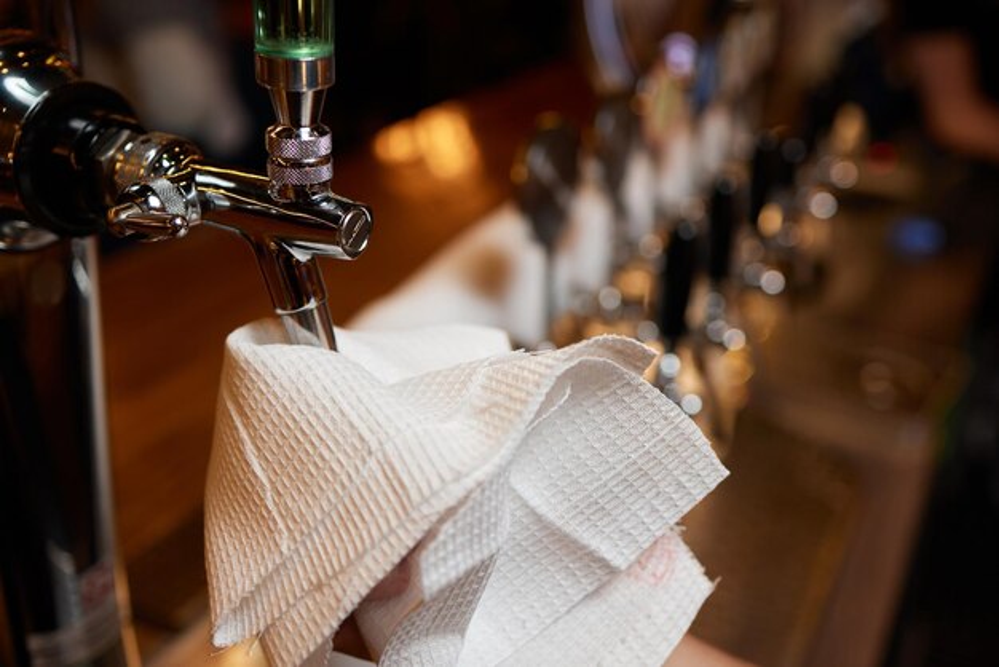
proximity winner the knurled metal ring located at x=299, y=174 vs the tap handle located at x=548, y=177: The knurled metal ring.
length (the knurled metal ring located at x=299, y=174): 0.030 m.
